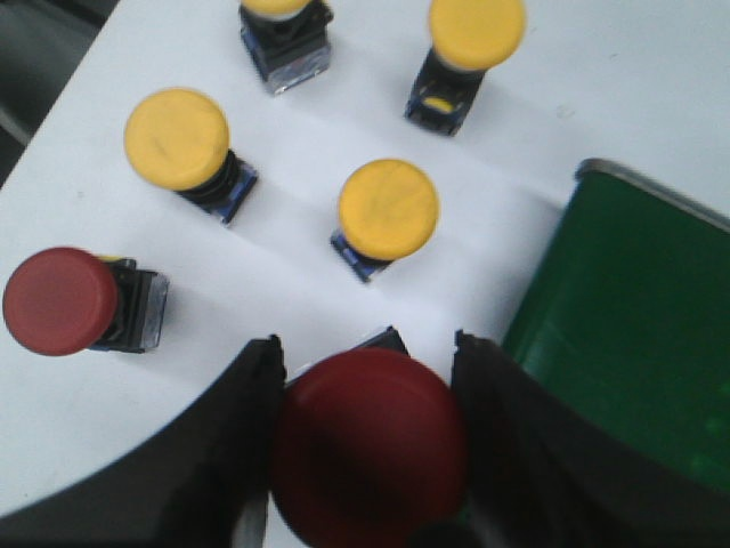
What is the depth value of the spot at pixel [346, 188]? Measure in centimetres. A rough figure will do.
21 cm
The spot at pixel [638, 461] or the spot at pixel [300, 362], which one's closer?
the spot at pixel [638, 461]
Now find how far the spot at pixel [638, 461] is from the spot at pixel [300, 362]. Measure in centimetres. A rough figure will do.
21 cm
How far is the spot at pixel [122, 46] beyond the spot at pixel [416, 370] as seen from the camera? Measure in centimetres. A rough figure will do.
18 cm
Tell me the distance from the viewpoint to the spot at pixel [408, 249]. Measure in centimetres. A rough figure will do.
21 cm
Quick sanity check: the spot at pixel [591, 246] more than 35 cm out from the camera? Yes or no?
no
